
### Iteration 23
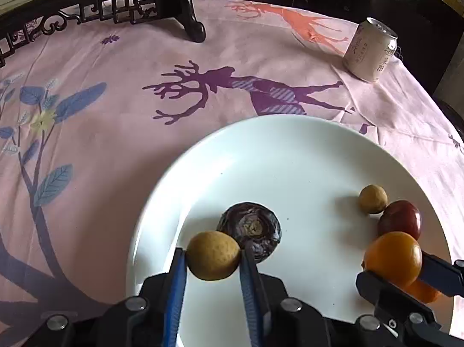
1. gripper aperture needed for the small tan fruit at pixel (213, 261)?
0.024 m

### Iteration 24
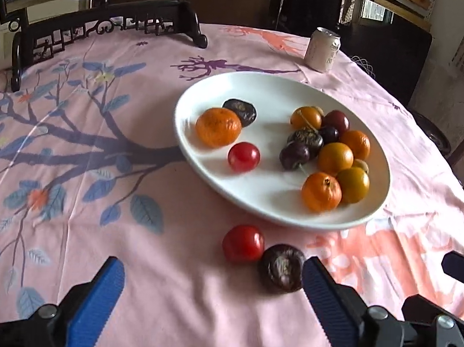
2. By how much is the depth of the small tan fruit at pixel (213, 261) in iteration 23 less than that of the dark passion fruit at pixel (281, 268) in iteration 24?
0.074 m
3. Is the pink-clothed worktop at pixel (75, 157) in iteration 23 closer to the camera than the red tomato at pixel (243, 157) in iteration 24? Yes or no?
Yes
